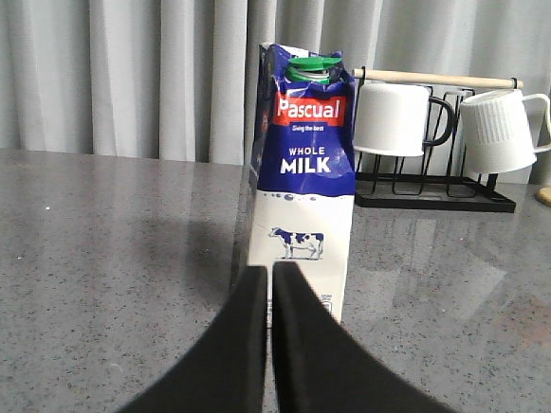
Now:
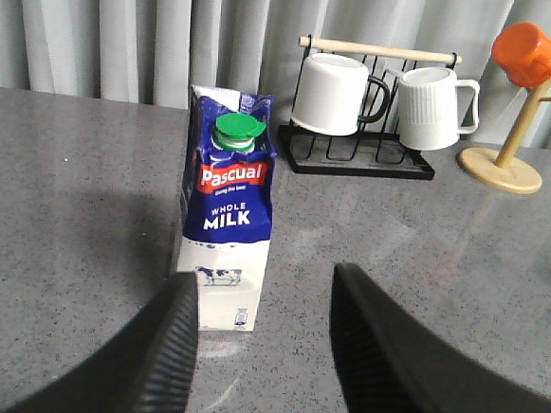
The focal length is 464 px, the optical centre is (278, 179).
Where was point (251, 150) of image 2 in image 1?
[328, 83]
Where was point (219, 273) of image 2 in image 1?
[298, 238]
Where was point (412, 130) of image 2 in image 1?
[482, 152]
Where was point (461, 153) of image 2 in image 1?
[539, 191]
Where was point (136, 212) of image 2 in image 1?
[197, 233]
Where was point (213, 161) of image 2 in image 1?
[289, 90]
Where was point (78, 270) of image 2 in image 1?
[139, 276]
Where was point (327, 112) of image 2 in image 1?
[390, 133]
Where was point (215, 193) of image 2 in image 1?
[292, 128]
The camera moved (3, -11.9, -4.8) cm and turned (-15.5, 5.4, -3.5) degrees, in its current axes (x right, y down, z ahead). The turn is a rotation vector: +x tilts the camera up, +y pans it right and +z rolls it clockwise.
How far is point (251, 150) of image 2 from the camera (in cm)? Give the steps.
Same point in image 1: (328, 83)
Lens distortion: small
Corrected for the turn = (328, 83) rotated by (15.5, -5.4, 3.5) degrees = (297, -56)
Shift in y = -56 − 150 = -206 px
Pixels from centre = -56 − 179 = -235 px
Depth = (focal length × move down − pixels from centre × move ahead) / shift = (464 × (-11.9) − (-235) × (-4.8)) / (-206) = (-5521.6 − 1128) / (-206) = -6649.6 / (-206) = 32.3 cm
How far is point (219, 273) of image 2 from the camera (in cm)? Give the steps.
Same point in image 1: (298, 238)
Lens distortion: small
Corrected for the turn = (298, 238) rotated by (15.5, -5.4, 3.5) degrees = (254, 111)
Shift in y = 111 − 273 = -162 px
Pixels from centre = 111 − 179 = -68 px
Depth = (focal length × move down − pixels from centre × move ahead) / shift = (464 × (-11.9) − (-68) × (-4.8)) / (-162) = (-5521.6 − 326.4) / (-162) = -5848 / (-162) = 36.1 cm
